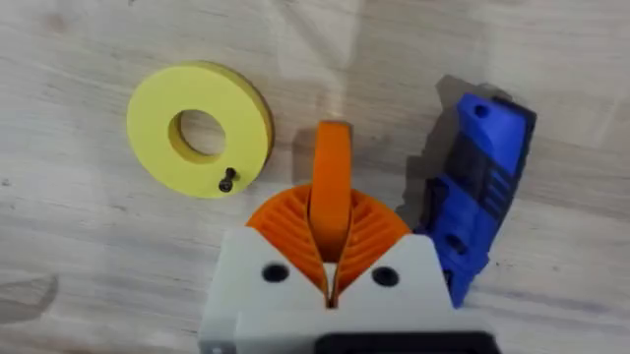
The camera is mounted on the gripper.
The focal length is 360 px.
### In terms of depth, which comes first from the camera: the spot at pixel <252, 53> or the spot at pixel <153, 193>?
spot at pixel <252, 53>

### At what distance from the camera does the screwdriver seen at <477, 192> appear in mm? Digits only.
211

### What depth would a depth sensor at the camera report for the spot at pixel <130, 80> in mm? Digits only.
227

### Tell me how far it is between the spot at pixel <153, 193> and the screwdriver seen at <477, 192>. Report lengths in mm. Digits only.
222

